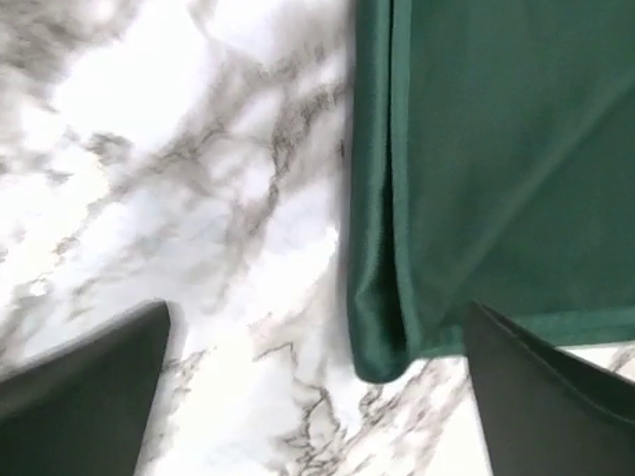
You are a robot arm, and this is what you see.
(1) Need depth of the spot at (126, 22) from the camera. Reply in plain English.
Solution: That's 19 cm.
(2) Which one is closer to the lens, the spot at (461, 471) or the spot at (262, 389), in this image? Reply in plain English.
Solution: The spot at (262, 389) is in front.
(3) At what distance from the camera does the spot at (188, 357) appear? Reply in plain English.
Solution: Estimated at 22 cm.
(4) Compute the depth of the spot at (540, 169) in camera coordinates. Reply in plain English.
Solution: I'd estimate 23 cm.
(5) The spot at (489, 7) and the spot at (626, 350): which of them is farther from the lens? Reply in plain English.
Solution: The spot at (626, 350) is the more distant one.
